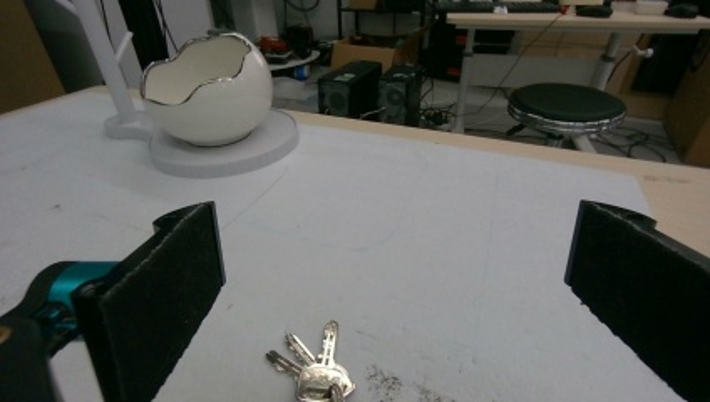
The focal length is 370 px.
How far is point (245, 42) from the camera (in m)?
0.376
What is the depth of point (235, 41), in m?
0.376
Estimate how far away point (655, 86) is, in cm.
198.4
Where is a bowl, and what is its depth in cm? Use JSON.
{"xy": [205, 87], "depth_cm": 33.3}
